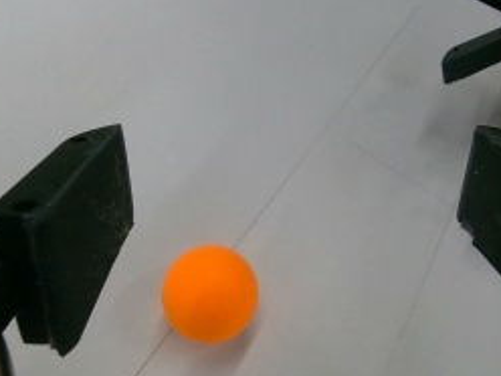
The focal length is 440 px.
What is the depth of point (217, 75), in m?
0.287
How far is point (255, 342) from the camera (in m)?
0.196
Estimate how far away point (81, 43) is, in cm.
27.8
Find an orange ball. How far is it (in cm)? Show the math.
Location: (211, 294)
Endpoints: (211, 245), (211, 344)
Apparent size = 344 − 245 = 99 px
Actual size ≈ 3.9 cm
Distance from the camera = focal length × actual size ÷ apparent size = 440 × 3.9 ÷ 99 = 17.3 cm
